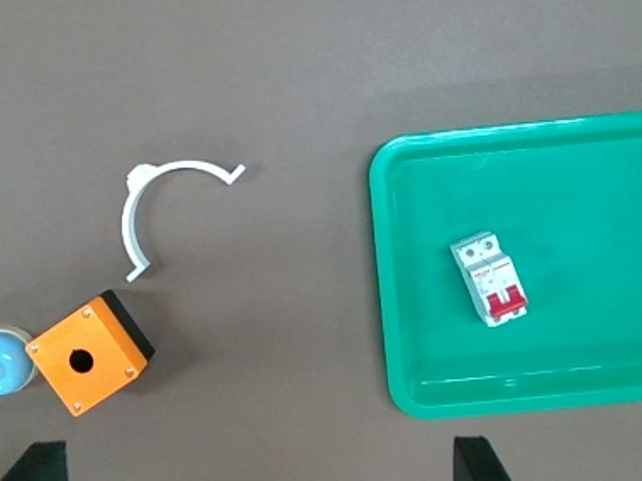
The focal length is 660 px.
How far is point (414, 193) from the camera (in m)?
0.61
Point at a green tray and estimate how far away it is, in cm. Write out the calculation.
Pixel: (617, 210)
Edge pixels: (553, 121), (580, 405)
Span in the image = sqrt((580 - 553)**2 + (405 - 121)**2) = 285 px
Actual span ~ 26.1 cm
Distance = focal length * actual span / span in the image = 660 * 26.1 / 285 = 60.4 cm
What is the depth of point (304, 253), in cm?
61.7
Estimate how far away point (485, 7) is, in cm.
58.6
